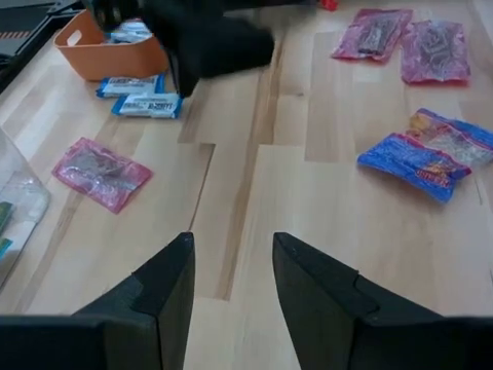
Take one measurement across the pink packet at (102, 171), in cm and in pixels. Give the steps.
True size ≈ 5.4 cm
Edge pixels: (88, 195), (113, 153)
Size in pixels = √((113 - 88)² + (195 - 153)²) = 49 px
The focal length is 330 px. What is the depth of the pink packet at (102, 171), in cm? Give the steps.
Distance from the camera = focal length × true size / size in pixels = 330 × 5.4 / 49 = 36.4 cm
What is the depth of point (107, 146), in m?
0.374
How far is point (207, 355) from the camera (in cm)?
22.1
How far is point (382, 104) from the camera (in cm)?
32.3
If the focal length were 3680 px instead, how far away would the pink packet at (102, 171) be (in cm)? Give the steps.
Distance from the camera = focal length × true size / size in pixels = 3680 × 5.4 / 49 = 405.6 cm
